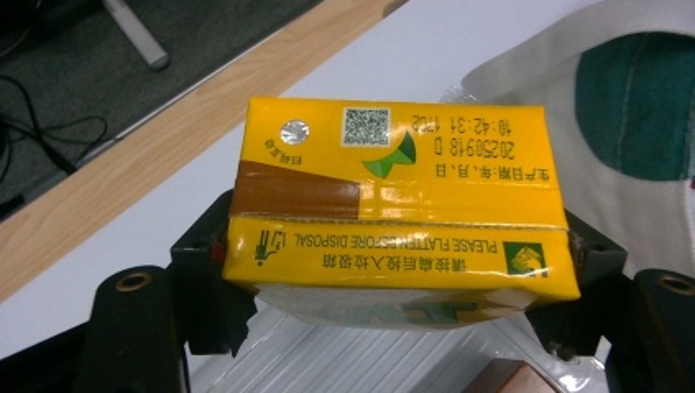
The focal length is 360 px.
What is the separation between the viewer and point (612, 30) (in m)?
0.138

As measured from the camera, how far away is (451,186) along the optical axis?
0.075m

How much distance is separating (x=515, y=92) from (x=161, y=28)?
150.7cm

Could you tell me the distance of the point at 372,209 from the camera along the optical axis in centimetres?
7.3

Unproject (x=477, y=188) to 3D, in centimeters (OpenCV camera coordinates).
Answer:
(2.7, -0.2, 7.5)

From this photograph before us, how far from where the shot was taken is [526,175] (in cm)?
7.6

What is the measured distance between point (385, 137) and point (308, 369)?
8.56 inches

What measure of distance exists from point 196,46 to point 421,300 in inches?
56.84

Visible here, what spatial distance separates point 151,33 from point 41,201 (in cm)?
124.1

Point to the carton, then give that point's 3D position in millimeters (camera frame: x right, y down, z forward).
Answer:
[393,188], at (10, -2, 75)

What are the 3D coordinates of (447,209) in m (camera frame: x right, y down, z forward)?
(0.021, 0.003, 0.073)

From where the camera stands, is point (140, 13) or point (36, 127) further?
point (140, 13)

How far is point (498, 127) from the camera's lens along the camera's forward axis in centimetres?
8.0

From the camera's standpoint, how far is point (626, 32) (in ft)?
0.437

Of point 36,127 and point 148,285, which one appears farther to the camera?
point 36,127

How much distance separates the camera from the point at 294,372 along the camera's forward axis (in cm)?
24.7

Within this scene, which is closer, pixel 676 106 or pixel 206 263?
pixel 206 263

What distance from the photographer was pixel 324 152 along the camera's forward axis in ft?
0.256
